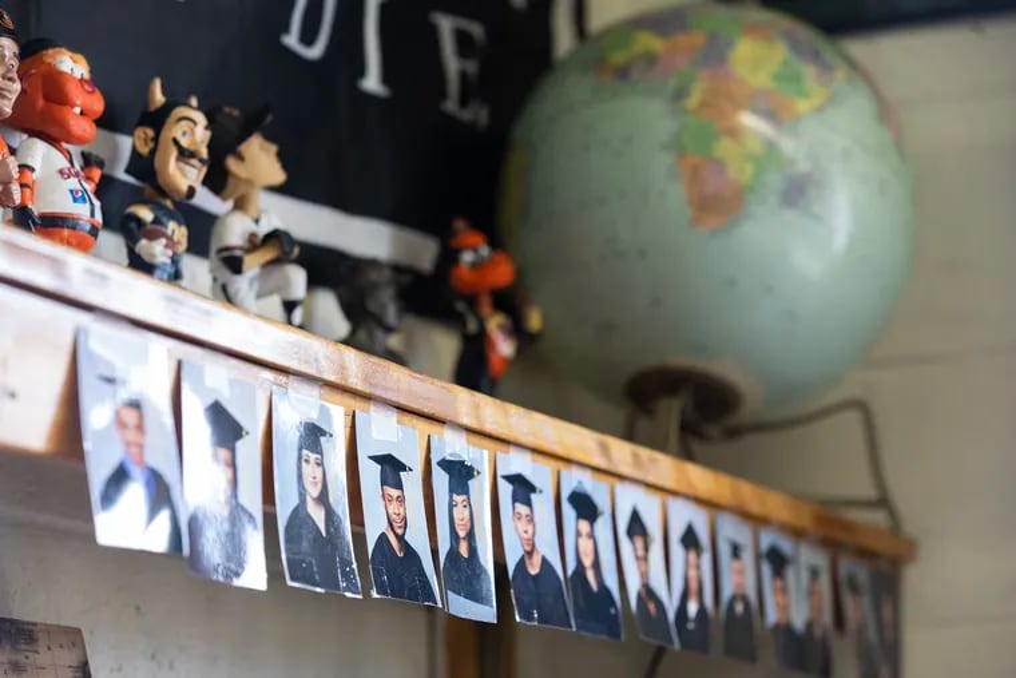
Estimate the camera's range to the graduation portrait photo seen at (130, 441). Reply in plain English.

In camera coordinates, the graduation portrait photo seen at (130, 441) has a depth of 91.5 cm.

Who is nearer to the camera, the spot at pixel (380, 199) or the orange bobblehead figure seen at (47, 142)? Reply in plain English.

Between the spot at pixel (380, 199) and the orange bobblehead figure seen at (47, 142), the lens is nearest to the orange bobblehead figure seen at (47, 142).

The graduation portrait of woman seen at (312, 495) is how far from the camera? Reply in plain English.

The graduation portrait of woman seen at (312, 495) is at a depth of 99.2 cm.

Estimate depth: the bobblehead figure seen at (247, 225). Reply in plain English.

Measured from the camera, the bobblehead figure seen at (247, 225) is 114.0 cm away.

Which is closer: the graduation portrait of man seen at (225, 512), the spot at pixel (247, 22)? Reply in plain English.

Weighing the graduation portrait of man seen at (225, 512) against the spot at pixel (247, 22) for camera distance, the nearer is the graduation portrait of man seen at (225, 512).

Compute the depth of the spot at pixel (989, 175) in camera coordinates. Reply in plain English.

The estimated depth of the spot at pixel (989, 175) from the camera is 160.2 cm.

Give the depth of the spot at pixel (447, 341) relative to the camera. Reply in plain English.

The spot at pixel (447, 341) has a depth from the camera of 144.9 cm.

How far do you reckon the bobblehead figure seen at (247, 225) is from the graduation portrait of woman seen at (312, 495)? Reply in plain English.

distance from the bobblehead figure seen at (247, 225) to the graduation portrait of woman seen at (312, 495) is roughly 20.0 cm

